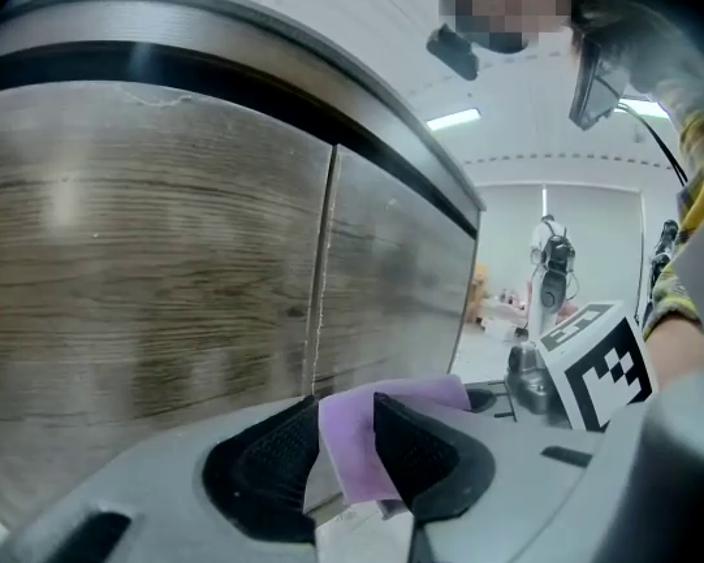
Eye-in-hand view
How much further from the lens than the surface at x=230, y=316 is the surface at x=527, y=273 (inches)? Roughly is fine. about 102 inches
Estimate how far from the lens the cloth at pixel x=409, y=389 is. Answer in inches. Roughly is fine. about 6 inches
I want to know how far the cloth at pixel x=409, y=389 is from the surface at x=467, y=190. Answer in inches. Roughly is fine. about 14 inches
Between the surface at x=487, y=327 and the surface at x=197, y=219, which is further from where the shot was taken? the surface at x=487, y=327
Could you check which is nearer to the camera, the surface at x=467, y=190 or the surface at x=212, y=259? the surface at x=212, y=259
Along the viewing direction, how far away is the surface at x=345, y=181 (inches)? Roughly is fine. about 6 inches
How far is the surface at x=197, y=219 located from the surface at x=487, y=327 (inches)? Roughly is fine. about 119 inches
